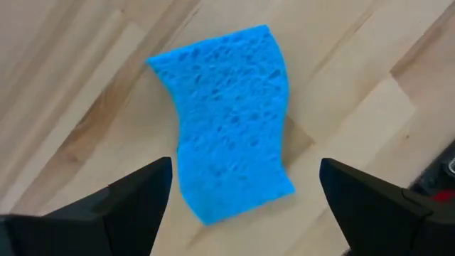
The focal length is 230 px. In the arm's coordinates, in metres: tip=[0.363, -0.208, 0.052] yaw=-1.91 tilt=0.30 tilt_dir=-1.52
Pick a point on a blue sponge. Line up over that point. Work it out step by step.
Blue sponge: pixel (231, 116)
Spot straight below the gripper: (233, 151)
Error right in the picture ≈ -0.001 m
Error up in the picture ≈ 0.021 m
Picture right, in the arm's axes = (cos(yaw), sin(yaw)) = (cos(-1.91), sin(-1.91)) = (-0.333, -0.943)
Picture up, in the arm's axes = (-sin(yaw), cos(yaw)) = (0.943, -0.333)
Move = error right × picture right + error up × picture up = -0.001 × (-0.333, -0.943) + 0.021 × (0.943, -0.333) = (0.020, -0.006) m
Goal = tip + move = (0.363, -0.208) + (0.020, -0.006) = (0.383, -0.214) m
Distance to move = √(0.020² + (-0.006)²) = 0.021 m
Lined up to begin with (within 0.02 m)? 0.021 ≥ 0.02, so no
